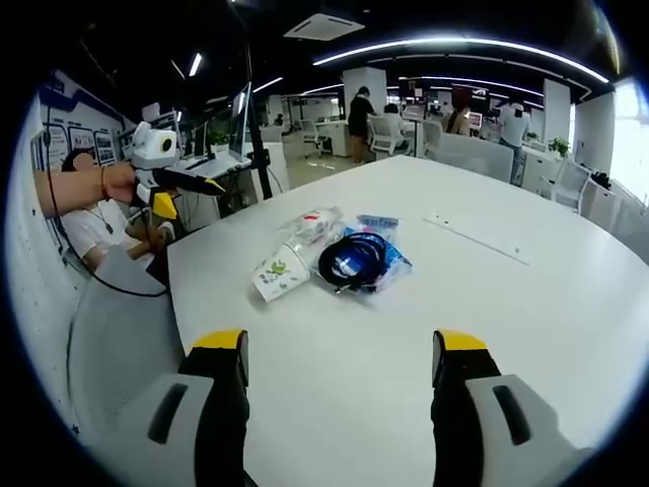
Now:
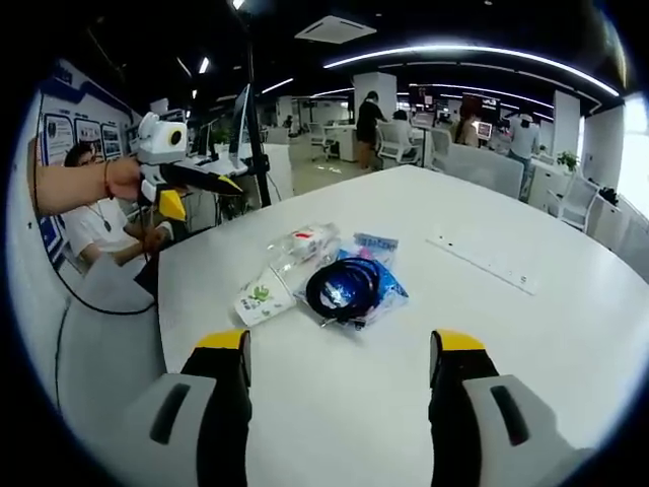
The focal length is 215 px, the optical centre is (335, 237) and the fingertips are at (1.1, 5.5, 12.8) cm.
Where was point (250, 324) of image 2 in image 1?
[269, 299]
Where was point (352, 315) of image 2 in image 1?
[363, 282]
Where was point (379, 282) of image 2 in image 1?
[385, 254]
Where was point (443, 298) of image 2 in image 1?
[443, 268]
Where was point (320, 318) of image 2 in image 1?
[334, 287]
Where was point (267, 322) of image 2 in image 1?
[284, 296]
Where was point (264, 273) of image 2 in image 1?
[279, 250]
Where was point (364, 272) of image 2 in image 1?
[371, 246]
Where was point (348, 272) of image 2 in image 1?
[356, 246]
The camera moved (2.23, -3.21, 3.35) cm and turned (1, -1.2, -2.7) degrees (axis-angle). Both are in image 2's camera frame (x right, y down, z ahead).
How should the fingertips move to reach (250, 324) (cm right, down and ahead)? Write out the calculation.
In image 1: (269, 299)
Lens distortion: too large to triangulate
Depth by eye ≈ 27.3 cm
Right of the camera ≈ -12.2 cm
Down from the camera ≈ 12.5 cm
From the fingertips = (right, down, depth) − fingertips = (-12.2, 12.5, 27.3) − (1.1, 5.5, 12.8) = (-13.3, 7.0, 14.5) cm
Between the fingers? no
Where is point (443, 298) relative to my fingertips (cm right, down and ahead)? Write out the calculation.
In image 1: (443, 268)
Lens distortion: too large to triangulate
Depth by eye ≈ 32.0 cm
Right of the camera ≈ 18.2 cm
Down from the camera ≈ 10.4 cm
From the fingertips = (right, down, depth) − fingertips = (18.2, 10.4, 32.0) − (1.1, 5.5, 12.8) = (17.1, 4.9, 19.2) cm
Between the fingers? no
